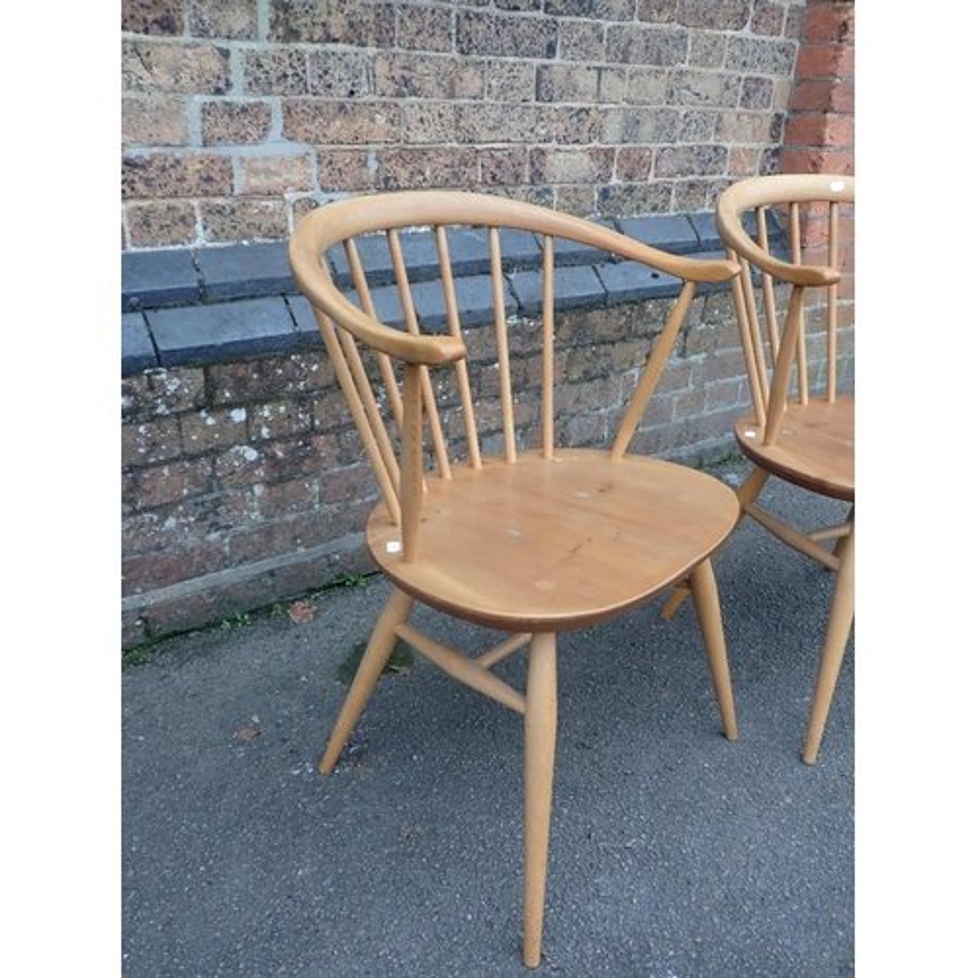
Which is further off, the tapered chair leg at pixel [538, 791] or the blue glazed plinth brick at pixel [222, 331]?
[A] the tapered chair leg
[B] the blue glazed plinth brick
B
Please give distance of the weathered brick at pixel [270, 378] from the blue glazed plinth brick at pixel [222, 331]. Roughly is fine.
0.1 m.
length the blue glazed plinth brick at pixel [222, 331] please
Roughly is fine.
0.2 m.
Of the two, the weathered brick at pixel [270, 378] and the round wooden seat at pixel [556, 536], which one is farther back?
[A] the weathered brick
[B] the round wooden seat
A
